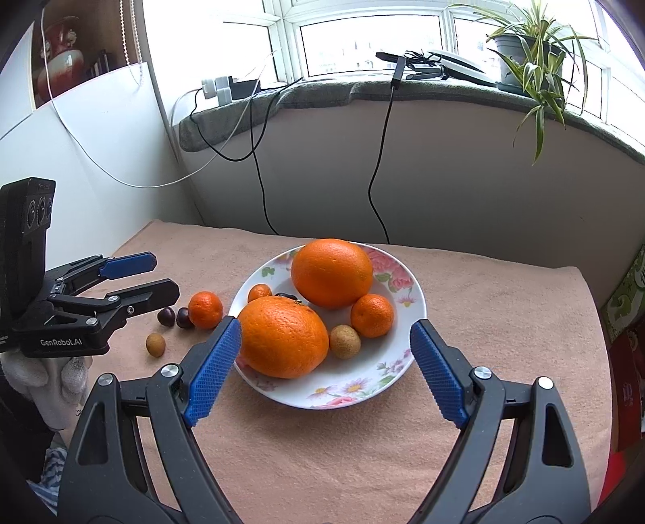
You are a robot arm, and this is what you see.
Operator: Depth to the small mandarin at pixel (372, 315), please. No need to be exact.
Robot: The depth is 19 centimetres.
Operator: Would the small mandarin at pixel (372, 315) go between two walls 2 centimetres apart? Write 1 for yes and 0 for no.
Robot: 0
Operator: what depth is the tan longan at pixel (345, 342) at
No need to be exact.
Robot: Its depth is about 19 centimetres.
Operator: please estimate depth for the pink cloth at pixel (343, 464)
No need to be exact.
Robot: Estimated at 13 centimetres.
